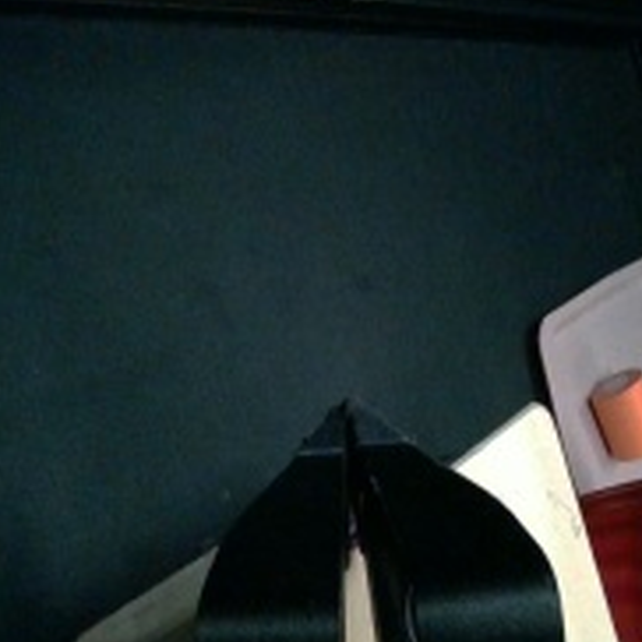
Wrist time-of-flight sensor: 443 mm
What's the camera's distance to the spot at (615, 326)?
402 millimeters
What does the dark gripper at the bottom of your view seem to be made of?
It looks like smooth, slightly shiny black plastic or a similar material.
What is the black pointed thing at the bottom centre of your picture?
It is my own gripper, with its two fingers coming together at the tip.
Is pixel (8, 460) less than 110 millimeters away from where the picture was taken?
Nope
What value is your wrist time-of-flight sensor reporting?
443 mm
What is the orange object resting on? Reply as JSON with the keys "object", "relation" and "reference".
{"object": "orange cylindrical object", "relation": "on", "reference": "pale tray-like object with rounded corners"}
